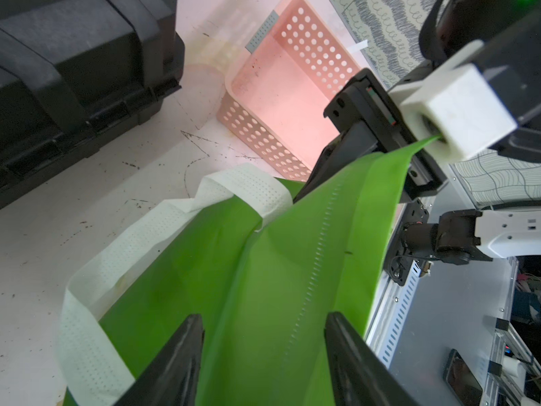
- Next: depth of the surface at (x=30, y=392) minus depth of the surface at (x=85, y=44). Give it in metres. A rough figure will do. Tell me briefly.
- It's 0.09 meters deeper.
- How much distance separates the camera from the surface at (x=161, y=77), in metres? A rough figure will do. Tell me briefly.
- I'd say 0.20 meters.
- Compare the depth of the surface at (x=67, y=202) and the surface at (x=172, y=31); which is closer to the camera? Tell me briefly.
- The surface at (x=172, y=31) is nearer.
- Is it the case that the surface at (x=6, y=208) is closer to the camera than the surface at (x=443, y=180)? True or false?
- False
- If you measured straight from the surface at (x=172, y=31) to the surface at (x=30, y=392) with a ruler, what would you get, in metres? A rough figure will do. Tell me briefly.
- Close to 0.35 meters.
